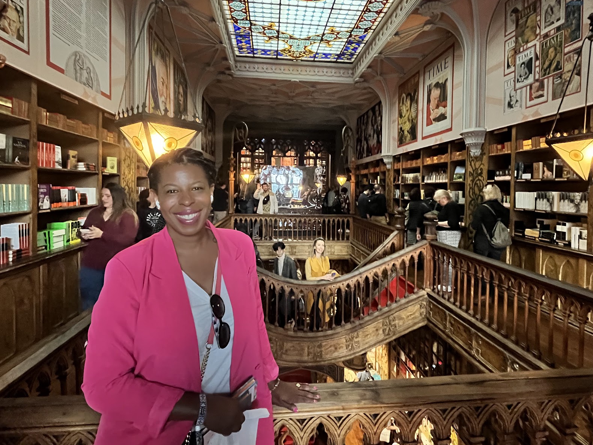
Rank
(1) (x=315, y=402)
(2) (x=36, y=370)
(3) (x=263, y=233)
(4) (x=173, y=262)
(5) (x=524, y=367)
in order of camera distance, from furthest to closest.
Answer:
(3) (x=263, y=233), (5) (x=524, y=367), (2) (x=36, y=370), (1) (x=315, y=402), (4) (x=173, y=262)

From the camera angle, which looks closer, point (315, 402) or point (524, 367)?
point (315, 402)

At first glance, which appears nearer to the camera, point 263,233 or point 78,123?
point 78,123

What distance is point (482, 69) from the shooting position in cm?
641

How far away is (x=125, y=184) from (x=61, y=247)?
168 cm

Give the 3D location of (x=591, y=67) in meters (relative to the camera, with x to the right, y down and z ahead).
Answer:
(3.72, -1.96, 4.26)

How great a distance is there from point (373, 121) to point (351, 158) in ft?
9.07

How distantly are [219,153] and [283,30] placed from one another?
23.7ft

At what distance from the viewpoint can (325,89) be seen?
11593 millimetres

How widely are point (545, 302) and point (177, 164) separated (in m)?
4.48

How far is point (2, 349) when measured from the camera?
3195mm

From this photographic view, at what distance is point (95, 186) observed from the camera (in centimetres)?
504

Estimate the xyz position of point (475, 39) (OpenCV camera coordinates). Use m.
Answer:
(3.39, -3.47, 6.38)

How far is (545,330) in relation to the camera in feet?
13.1

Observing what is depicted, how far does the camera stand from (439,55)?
8.14 meters

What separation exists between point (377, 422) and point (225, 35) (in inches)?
335

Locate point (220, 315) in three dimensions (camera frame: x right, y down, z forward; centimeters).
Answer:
(-21, 26, 103)

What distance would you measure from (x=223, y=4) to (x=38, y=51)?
476 centimetres

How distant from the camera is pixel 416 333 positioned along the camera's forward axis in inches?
269

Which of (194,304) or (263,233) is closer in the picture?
(194,304)

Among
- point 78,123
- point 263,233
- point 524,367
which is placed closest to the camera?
point 524,367

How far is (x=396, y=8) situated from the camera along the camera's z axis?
268 inches

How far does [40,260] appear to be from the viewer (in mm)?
3670
